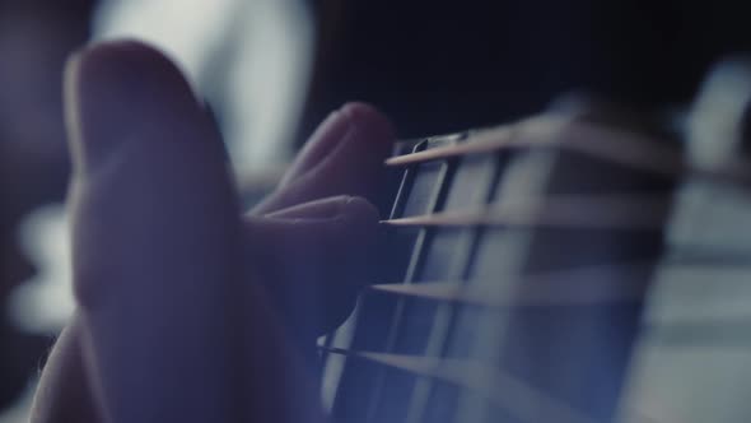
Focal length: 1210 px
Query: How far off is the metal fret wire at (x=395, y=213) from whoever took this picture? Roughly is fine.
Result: 18 cm
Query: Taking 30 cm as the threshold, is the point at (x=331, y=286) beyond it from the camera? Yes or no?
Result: no
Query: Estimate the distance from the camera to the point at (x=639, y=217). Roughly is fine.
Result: 17 cm
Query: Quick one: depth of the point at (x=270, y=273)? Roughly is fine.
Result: 15 cm
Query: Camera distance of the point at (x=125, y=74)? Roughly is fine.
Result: 14 cm
